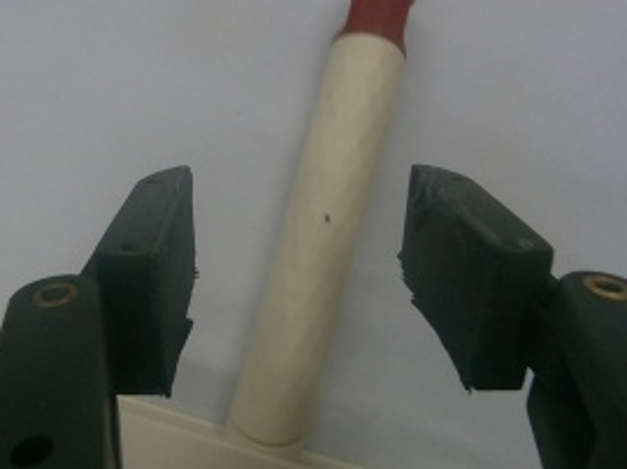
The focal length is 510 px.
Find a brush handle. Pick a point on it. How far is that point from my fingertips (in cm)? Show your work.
Where the fingertips would meet: pixel (304, 240), depth ≈ 11.2 cm
Brush handle: pixel (337, 161), depth ≈ 13.7 cm
Ahead = object depth - fingertip depth = 13.7 - 11.2 = 2.5 cm
Right of the fingertips ≈ 1.1 cm
Down from the fingertips ≈ -2.0 cm
Total distance = √(ahead² + right² + down²) = √(2.5² + 1.1² + (-2.0)²) = 3.4 cm
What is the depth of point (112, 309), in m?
0.077
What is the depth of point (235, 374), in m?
0.141
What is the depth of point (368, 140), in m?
0.140
